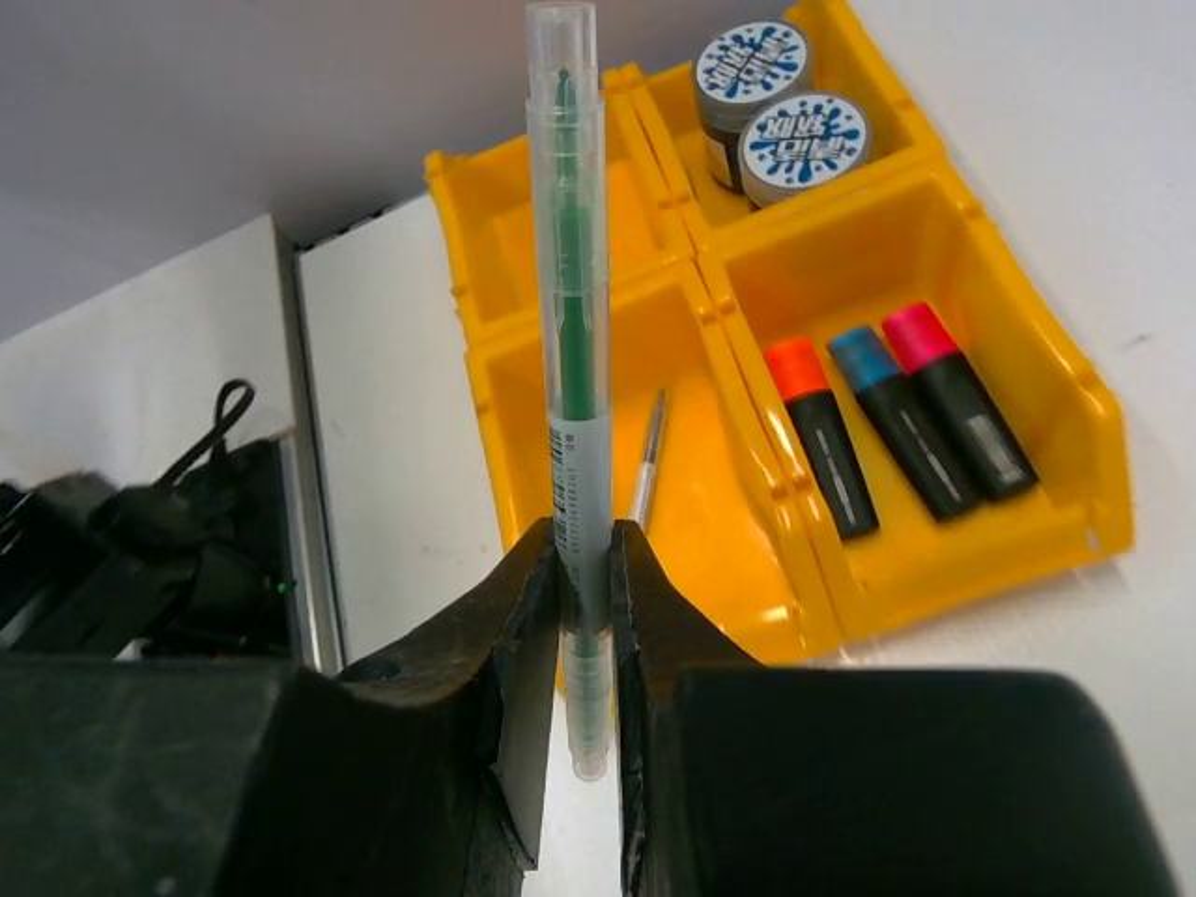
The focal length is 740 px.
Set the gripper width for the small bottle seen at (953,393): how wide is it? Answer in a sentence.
The width across the small bottle seen at (953,393) works out to 1.0 inches.
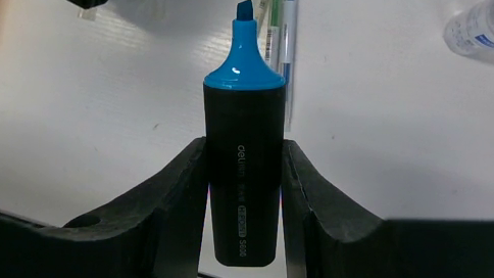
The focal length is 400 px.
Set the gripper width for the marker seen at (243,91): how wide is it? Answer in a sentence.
The width across the marker seen at (243,91) works out to 1.0 inches.
